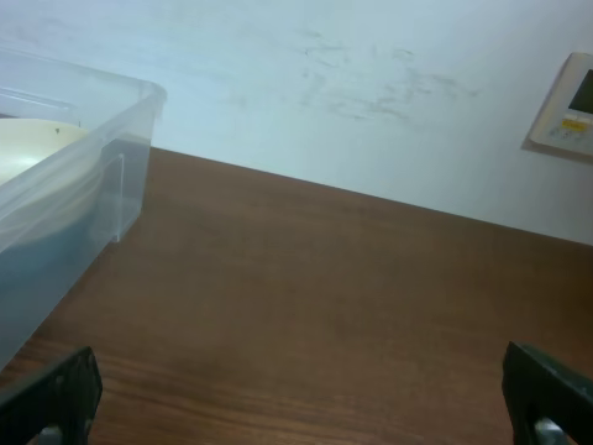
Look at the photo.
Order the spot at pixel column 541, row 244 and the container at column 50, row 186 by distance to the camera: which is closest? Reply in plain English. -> Comparing how far the spot at pixel column 541, row 244 and the container at column 50, row 186 are from the camera, the nearer is the container at column 50, row 186.
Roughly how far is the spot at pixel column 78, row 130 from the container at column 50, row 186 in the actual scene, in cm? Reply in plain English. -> Between the spot at pixel column 78, row 130 and the container at column 50, row 186, the distance is 17.3 cm.
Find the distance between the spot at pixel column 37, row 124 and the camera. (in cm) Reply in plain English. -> In this image, the depth of the spot at pixel column 37, row 124 is roughly 38.6 cm.
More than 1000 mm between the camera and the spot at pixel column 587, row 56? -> No
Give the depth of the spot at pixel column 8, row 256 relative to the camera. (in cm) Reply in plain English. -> The spot at pixel column 8, row 256 is at a depth of 22.3 cm.
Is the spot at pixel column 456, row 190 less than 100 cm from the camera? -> Yes
